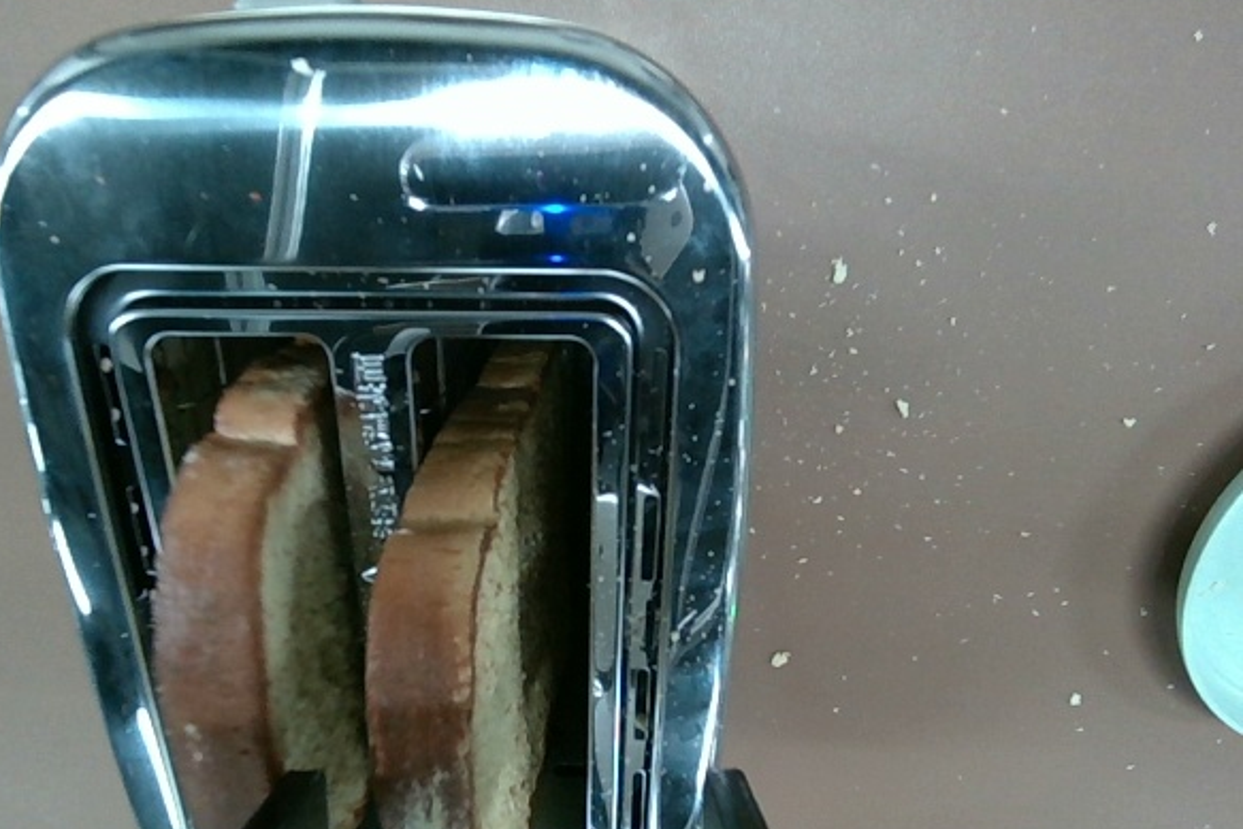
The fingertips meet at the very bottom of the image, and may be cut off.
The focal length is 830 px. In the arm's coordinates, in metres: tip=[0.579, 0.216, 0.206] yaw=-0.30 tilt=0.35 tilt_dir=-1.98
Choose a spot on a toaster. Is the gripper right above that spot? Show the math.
Toaster: pixel (406, 190)
Where the gripper would land: (519, 765)
Offset right in the picture ≈ -0.018 m
Offset up in the picture ≈ 0.113 m
Picture right, in the arm's axes = (cos(yaw), sin(yaw)) = (cos(-0.30), sin(-0.30)) = (0.955, -0.296)
Picture up, in the arm's axes = (-sin(yaw), cos(yaw)) = (0.296, 0.955)
Move = offset right × picture right + offset up × picture up = -0.018 × (0.955, -0.296) + 0.113 × (0.296, 0.955) = (0.016, 0.113) m
Goal = tip + move = (0.579, 0.216) + (0.016, 0.113) = (0.595, 0.329) m
Length of the move = √(0.016² + 0.113²) = 0.114 m
Lined up (within 0.02 m)? 0.114 ≥ 0.02, so no
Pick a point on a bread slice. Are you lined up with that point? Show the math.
Bread slice: pixel (254, 602)
Where the gripper would land: (519, 765)
Offset right in the picture ≈ -0.043 m
Offset up in the picture ≈ 0.050 m
Picture right, in the arm's axes = (cos(yaw), sin(yaw)) = (cos(-0.30), sin(-0.30)) = (0.955, -0.296)
Picture up, in the arm's axes = (-sin(yaw), cos(yaw)) = (0.296, 0.955)
Move = offset right × picture right + offset up × picture up = -0.043 × (0.955, -0.296) + 0.050 × (0.296, 0.955) = (-0.026, 0.060) m
Goal = tip + move = (0.579, 0.216) + (-0.026, 0.060) = (0.553, 0.276) m
Length of the move = √((-0.026)² + 0.060²) = 0.065 m
Lined up (within 0.02 m)? 0.065 ≥ 0.02, so no
